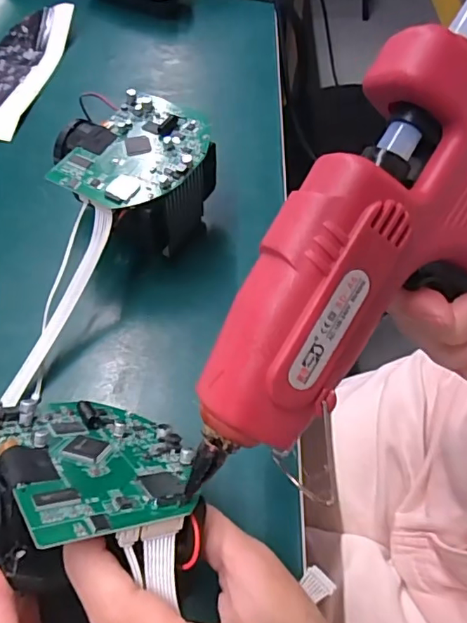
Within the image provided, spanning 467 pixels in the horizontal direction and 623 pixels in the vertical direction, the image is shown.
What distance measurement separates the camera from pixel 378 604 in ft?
1.139

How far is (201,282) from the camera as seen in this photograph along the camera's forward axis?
0.320m

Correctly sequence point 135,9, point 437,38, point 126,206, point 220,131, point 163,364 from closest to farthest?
1. point 437,38
2. point 126,206
3. point 163,364
4. point 220,131
5. point 135,9

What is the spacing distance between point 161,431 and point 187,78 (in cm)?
33.3

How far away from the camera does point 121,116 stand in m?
0.300

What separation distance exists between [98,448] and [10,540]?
0.141ft

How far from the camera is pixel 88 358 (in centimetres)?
28.9

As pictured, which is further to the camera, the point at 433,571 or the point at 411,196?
the point at 433,571

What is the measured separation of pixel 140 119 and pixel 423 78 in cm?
19.1

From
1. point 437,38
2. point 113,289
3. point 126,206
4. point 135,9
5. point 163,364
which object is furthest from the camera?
point 135,9

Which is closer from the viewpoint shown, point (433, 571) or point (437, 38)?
point (437, 38)

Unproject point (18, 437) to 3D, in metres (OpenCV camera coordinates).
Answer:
(-0.084, 0.048, 0.195)

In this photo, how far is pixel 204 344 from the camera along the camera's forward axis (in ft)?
0.976

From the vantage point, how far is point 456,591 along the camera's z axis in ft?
1.097

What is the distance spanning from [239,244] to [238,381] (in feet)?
0.613

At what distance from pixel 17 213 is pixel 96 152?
0.324ft

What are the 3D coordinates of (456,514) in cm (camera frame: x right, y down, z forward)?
(14.0, 12.8, 35.1)

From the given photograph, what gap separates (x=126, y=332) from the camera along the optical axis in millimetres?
297

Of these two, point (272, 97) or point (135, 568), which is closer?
point (135, 568)

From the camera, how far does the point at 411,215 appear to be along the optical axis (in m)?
0.162

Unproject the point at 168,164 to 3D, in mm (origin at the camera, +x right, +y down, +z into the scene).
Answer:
(-37, -84, 277)

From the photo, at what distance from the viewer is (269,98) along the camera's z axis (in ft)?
1.359

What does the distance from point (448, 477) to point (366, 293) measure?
0.247 meters
